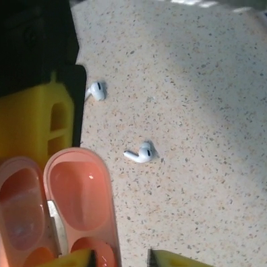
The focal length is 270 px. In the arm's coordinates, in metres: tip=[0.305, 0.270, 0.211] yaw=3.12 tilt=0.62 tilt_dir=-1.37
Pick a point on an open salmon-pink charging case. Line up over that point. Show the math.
Open salmon-pink charging case: at (78, 203)
Going straight down, the gripper lands at: (122, 262)
Error right in the picture: about -0.011 m
Error up in the picture: about 0.021 m
Picture right, in the arm's axes = (cos(yaw), sin(yaw)) = (cos(3.12), sin(3.12)) = (-1.000, 0.022)
Picture up, in the arm's axes = (-sin(yaw), cos(yaw)) = (-0.022, -1.000)
Move = error right * picture right + error up * picture up = -0.011 * (-1.000, 0.022) + 0.021 * (-0.022, -1.000) = (0.011, -0.021) m
Goal = tip + move = (0.305, 0.270) + (0.011, -0.021) = (0.316, 0.249) m
Distance to move = sqrt(0.011^2 + (-0.021)^2) = 0.024 m
Already lined up (within 0.02 m)? 0.024 >= 0.02, so no
